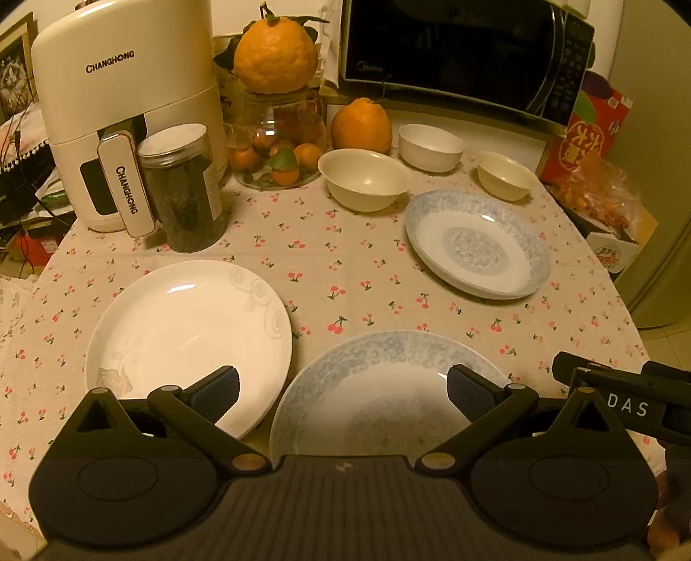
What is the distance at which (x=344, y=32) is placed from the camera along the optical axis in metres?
0.368

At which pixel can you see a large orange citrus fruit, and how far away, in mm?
(277, 55), 266 mm

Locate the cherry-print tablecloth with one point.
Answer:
[311, 267]

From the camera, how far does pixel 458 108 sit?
50.7 centimetres

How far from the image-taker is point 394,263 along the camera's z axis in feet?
1.082

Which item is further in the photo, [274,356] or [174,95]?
[174,95]

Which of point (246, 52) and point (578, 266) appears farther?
point (578, 266)

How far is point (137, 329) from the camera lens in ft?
0.793

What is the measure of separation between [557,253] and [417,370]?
0.304 meters

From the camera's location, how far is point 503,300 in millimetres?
308

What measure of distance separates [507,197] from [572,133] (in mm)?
457

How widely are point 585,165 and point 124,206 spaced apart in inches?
38.30

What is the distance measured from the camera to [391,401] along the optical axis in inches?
8.80

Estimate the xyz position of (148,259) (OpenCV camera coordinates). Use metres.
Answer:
(-0.215, -0.036, 0.308)

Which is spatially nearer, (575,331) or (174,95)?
(174,95)

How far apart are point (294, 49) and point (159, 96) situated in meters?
0.152

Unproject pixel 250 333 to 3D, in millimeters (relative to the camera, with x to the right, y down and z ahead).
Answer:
(-75, 33, 251)

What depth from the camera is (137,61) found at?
204 millimetres

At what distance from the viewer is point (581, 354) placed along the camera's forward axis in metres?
0.265
